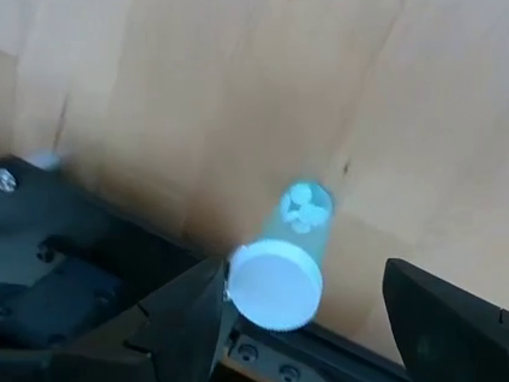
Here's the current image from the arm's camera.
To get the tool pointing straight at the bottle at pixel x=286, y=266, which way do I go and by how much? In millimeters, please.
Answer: 4 mm to the left / 1 mm up
